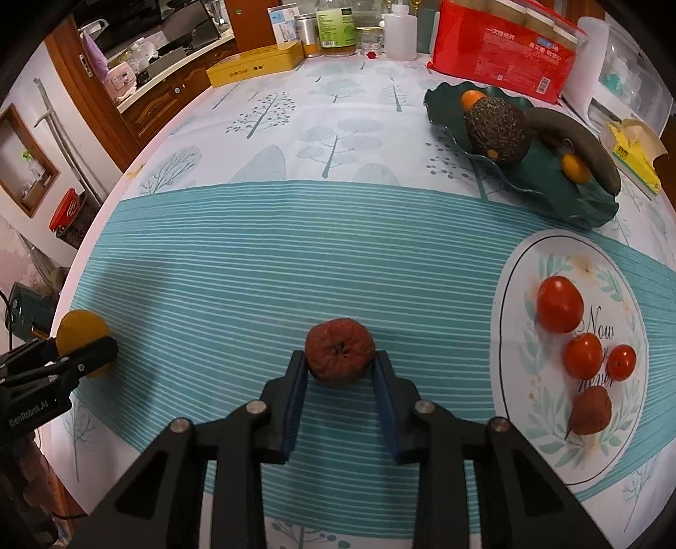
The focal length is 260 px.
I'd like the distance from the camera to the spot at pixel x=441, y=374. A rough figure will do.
roughly 5 in
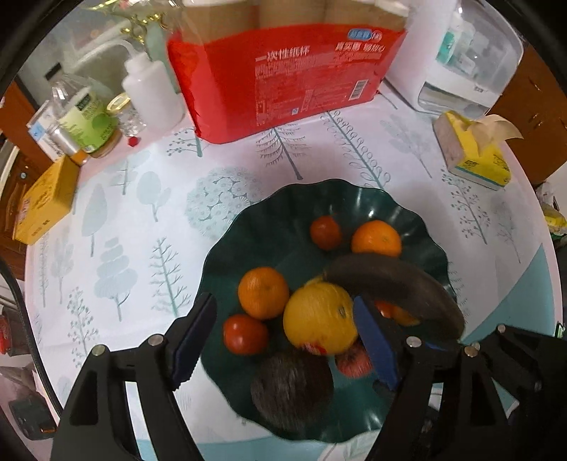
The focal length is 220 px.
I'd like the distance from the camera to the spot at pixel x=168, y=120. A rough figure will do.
roughly 10 in
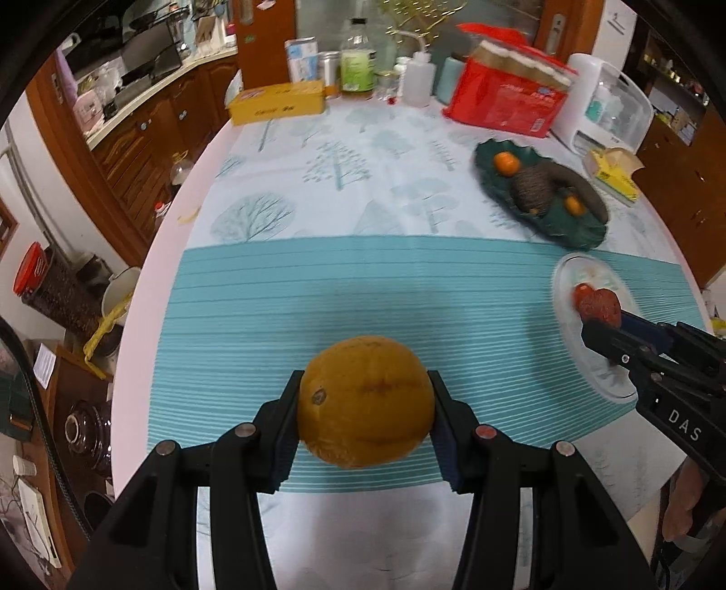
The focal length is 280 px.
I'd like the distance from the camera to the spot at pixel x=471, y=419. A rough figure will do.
roughly 3 in
